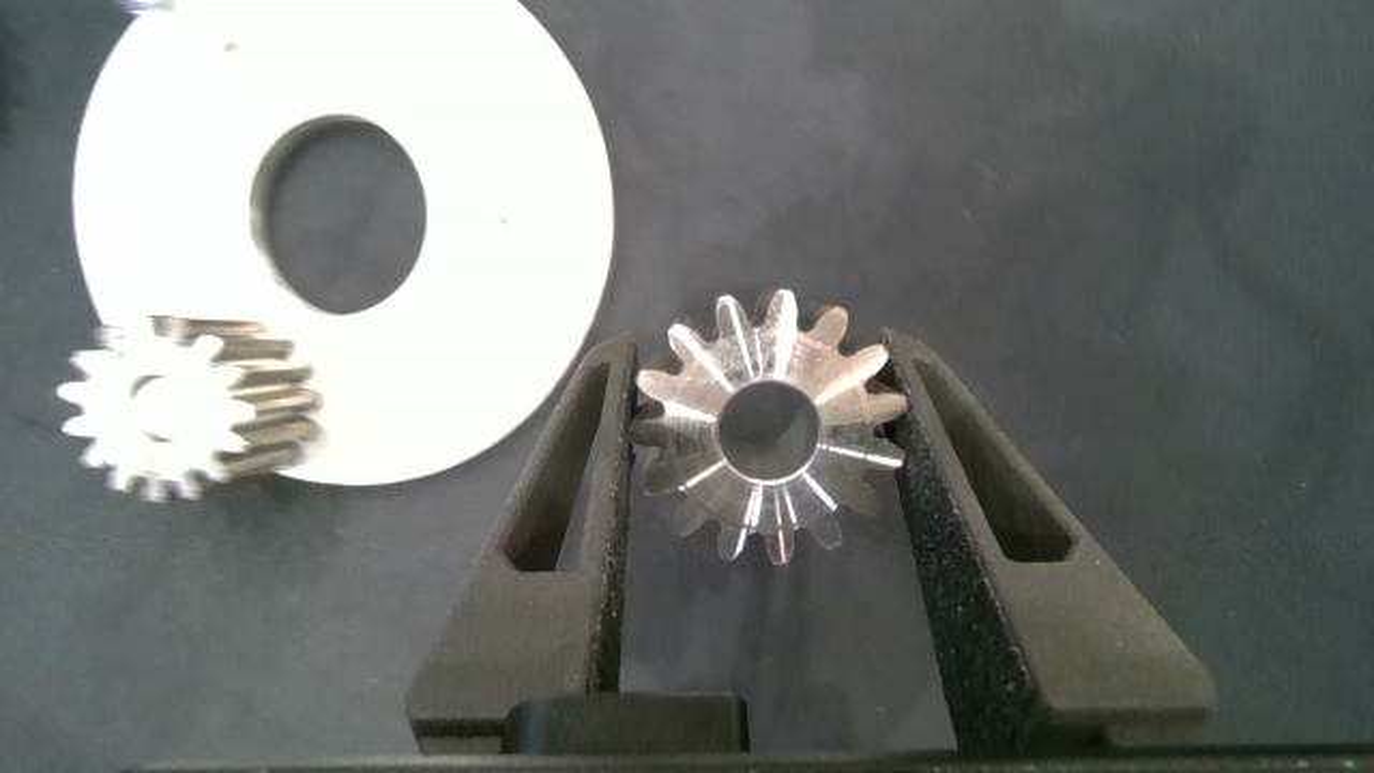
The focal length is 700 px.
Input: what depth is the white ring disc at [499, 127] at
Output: About 17.1 cm from the camera.
